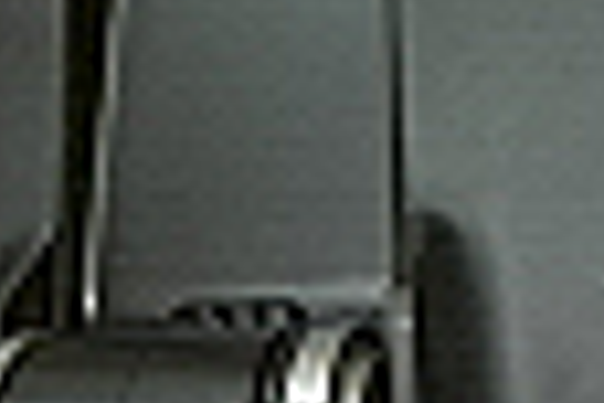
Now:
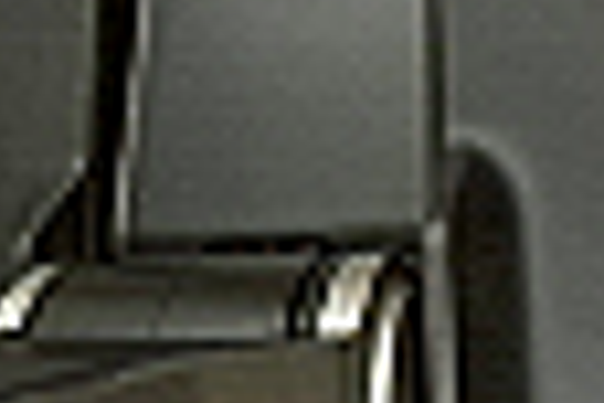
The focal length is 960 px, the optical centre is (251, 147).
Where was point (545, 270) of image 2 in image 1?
[506, 334]
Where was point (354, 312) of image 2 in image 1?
[322, 380]
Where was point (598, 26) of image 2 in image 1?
[552, 91]
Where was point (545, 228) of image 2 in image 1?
[505, 292]
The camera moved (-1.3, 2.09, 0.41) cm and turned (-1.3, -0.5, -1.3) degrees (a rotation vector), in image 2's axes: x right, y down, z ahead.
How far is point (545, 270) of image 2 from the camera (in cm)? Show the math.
Same point in image 1: (506, 334)
Lens distortion: small
With the camera's turn undone = (506, 334) rotated by (1.3, 0.5, 1.3) degrees = (510, 318)
Disparity in y = 318 − 270 = 48 px
Pixels from centre = 318 − 147 = 171 px
Depth = (focal length × move down − pixels from centre × move ahead) ÷ disparity = (960 × 2.09 − 171 × 0.41) ÷ 48 = (2006.4 − 70.11) ÷ 48 = 1936.29 ÷ 48 = 40.3 cm
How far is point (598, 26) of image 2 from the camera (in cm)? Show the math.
Same point in image 1: (552, 91)
Lens distortion: small
With the camera's turn undone = (552, 91) rotated by (1.3, 0.5, 1.3) degrees = (563, 76)
Disparity in y = 76 − 26 = 50 px
Pixels from centre = 76 − 147 = -71 px
Depth = (focal length × move down − pixels from centre × move ahead) ÷ disparity = (960 × 2.09 − (-71) × 0.41) ÷ 50 = (2006.4 − (-29.11)) ÷ 50 = 2035.51 ÷ 50 = 40.7 cm
